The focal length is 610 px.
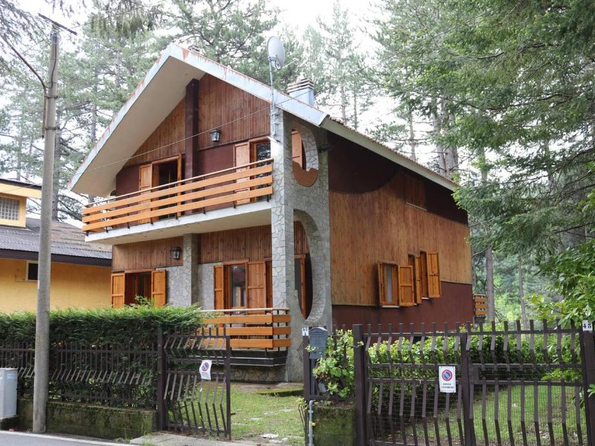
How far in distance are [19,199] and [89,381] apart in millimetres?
16409

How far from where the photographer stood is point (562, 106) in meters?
11.4

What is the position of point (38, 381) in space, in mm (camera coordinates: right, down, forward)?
(-4010, 2445, 9489)

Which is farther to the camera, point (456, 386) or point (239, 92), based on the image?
point (239, 92)

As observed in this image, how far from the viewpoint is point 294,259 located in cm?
1556

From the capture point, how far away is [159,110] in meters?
18.8

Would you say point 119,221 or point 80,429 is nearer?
point 80,429

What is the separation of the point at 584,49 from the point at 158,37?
2606 cm

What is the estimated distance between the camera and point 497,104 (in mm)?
12024

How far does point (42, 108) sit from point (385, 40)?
19098mm

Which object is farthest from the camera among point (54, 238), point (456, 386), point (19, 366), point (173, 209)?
point (54, 238)

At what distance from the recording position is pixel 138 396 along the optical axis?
8.76m

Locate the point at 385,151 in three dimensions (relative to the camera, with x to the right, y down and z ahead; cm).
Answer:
(242, -196, 1672)

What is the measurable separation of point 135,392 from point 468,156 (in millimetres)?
20573

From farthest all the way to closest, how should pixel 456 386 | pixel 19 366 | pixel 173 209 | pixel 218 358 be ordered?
pixel 173 209
pixel 19 366
pixel 218 358
pixel 456 386

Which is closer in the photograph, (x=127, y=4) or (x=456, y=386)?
(x=456, y=386)

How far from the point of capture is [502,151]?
14248 millimetres

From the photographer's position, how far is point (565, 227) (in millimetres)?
12737

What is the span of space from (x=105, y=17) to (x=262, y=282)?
7.96 metres

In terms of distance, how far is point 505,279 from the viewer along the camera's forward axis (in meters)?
55.2

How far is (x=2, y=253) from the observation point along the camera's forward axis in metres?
19.2

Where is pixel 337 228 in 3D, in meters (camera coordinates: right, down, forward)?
(1.10, 0.14, 16.43)

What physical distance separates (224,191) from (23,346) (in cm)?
643
